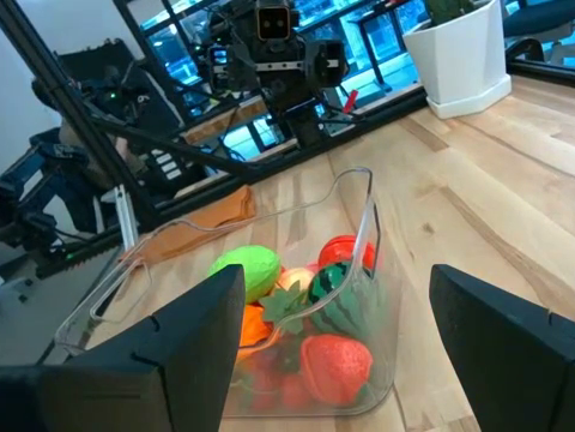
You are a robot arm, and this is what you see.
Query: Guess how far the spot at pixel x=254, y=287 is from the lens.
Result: About 31.9 centimetres
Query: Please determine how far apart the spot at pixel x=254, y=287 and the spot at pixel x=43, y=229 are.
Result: About 63.9 centimetres
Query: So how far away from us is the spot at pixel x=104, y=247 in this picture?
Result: About 82.8 centimetres
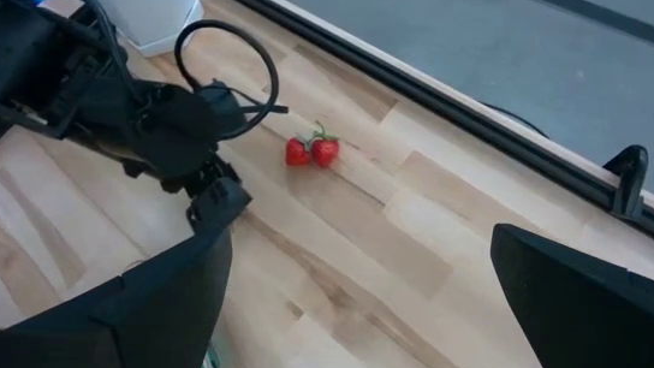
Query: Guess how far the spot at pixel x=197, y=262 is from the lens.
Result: About 8.4 centimetres
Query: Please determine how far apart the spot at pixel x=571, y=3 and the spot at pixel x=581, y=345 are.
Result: About 191.7 centimetres
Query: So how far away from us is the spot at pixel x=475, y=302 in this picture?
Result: About 38.8 centimetres
